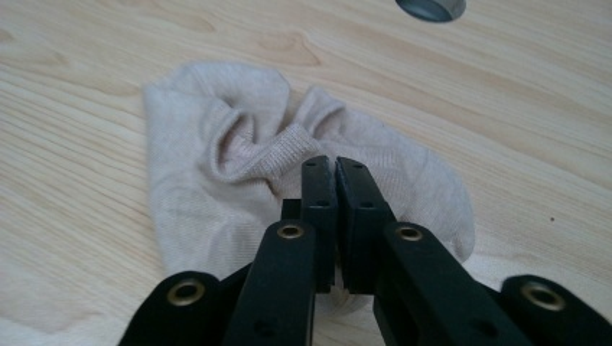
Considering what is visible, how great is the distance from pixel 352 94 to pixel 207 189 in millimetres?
107

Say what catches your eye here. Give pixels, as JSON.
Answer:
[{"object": "grommet", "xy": [432, 7]}]

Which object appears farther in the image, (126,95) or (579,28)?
(579,28)

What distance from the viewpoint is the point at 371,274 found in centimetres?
7.8

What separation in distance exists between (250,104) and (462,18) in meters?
0.168

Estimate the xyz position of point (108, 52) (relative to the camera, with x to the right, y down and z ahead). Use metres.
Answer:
(-0.111, -0.068, 0.176)

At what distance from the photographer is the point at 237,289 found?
6.5cm

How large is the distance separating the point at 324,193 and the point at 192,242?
0.142 ft

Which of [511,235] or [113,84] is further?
[113,84]

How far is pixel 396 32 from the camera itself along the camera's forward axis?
197 millimetres

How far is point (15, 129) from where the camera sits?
0.502ft

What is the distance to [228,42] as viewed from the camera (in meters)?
0.185

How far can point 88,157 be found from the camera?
149mm

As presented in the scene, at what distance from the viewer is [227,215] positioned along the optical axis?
9.5 centimetres

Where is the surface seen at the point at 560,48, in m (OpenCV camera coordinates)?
(0.164, -0.080, 0.200)

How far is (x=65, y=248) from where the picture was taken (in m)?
0.131

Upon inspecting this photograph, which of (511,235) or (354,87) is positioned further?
(354,87)

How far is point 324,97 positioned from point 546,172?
12.2 centimetres
